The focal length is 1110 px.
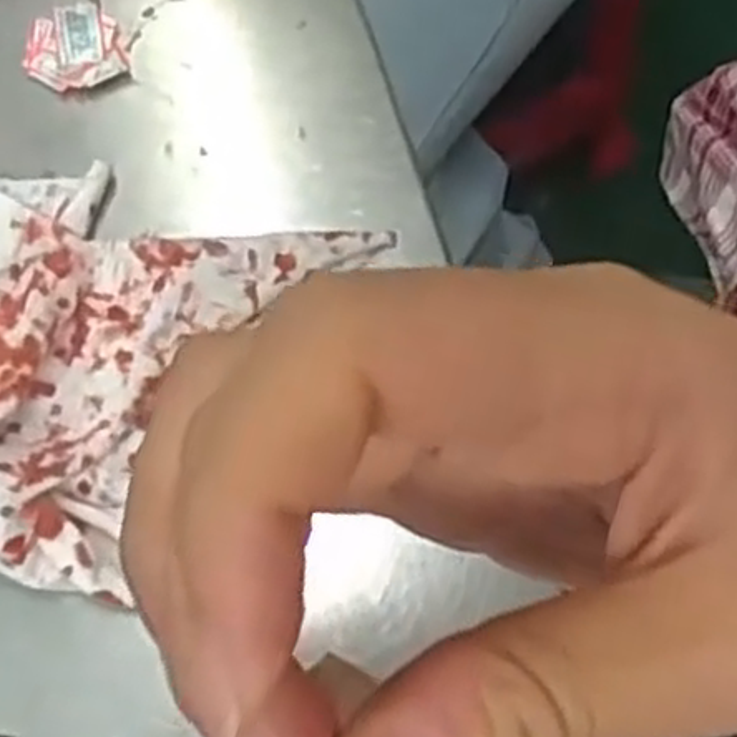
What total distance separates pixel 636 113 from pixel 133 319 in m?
1.022

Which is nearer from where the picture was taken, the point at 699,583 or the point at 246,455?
the point at 246,455

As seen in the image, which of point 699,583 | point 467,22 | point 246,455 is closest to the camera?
point 246,455

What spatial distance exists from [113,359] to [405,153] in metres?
0.113

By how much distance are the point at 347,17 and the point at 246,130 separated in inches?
2.22

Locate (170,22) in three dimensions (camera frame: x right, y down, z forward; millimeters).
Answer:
(-68, -119, 374)

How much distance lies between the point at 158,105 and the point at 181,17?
1.42 inches

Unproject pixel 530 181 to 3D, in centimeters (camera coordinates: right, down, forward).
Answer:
(16.8, -19.5, 113.9)

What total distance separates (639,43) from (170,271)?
1.024 m

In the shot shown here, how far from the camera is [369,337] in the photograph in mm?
119

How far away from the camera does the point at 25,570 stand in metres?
0.303

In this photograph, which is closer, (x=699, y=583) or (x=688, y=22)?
(x=699, y=583)

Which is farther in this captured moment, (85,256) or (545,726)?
(85,256)

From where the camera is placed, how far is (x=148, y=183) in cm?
35.8

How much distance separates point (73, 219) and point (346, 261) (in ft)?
0.279

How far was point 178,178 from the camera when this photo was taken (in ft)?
1.172

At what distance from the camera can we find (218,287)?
0.330 m

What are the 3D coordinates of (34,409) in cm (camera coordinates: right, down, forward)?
(-9.5, 1.1, 31.9)

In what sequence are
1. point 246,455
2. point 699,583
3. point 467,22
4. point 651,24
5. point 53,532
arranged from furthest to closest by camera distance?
1. point 651,24
2. point 467,22
3. point 53,532
4. point 699,583
5. point 246,455

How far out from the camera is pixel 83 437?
317mm

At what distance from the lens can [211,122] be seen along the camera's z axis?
1.185ft

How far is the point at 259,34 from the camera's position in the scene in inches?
14.70

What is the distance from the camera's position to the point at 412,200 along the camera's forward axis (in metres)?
0.351
